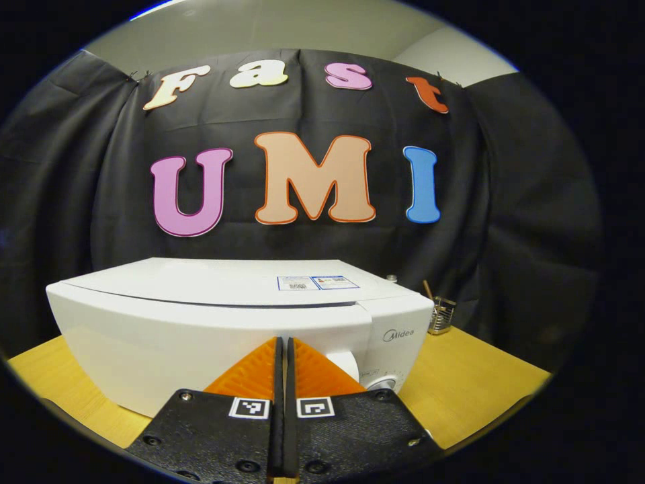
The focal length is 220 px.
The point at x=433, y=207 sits 648 mm from the camera.
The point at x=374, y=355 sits 160 mm from the camera.
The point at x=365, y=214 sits 622 mm from the camera.
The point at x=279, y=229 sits 586 mm from the camera.
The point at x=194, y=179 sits 543 mm from the camera.
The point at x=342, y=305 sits 177 mm from the camera.
